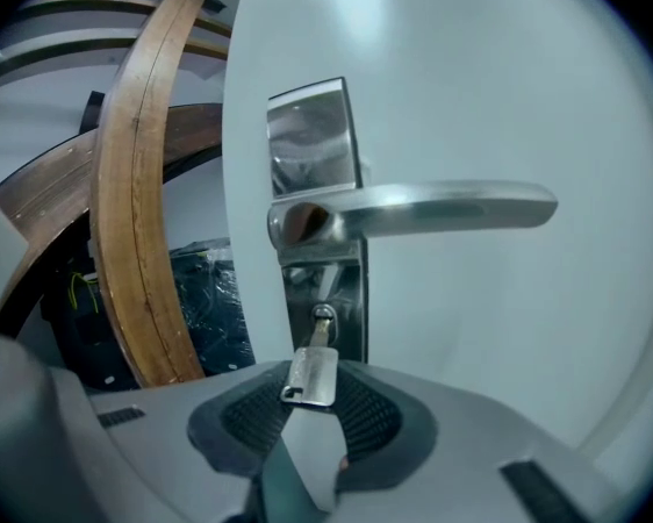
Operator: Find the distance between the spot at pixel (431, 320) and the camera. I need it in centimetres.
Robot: 12.2 cm
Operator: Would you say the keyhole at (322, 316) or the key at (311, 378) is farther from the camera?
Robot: The keyhole
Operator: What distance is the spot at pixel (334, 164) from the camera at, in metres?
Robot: 0.117 m
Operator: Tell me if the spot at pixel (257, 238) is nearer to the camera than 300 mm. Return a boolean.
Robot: True
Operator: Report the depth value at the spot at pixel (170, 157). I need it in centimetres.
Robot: 41.1 cm
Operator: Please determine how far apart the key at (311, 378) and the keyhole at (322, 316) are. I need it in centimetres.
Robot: 5.1 cm
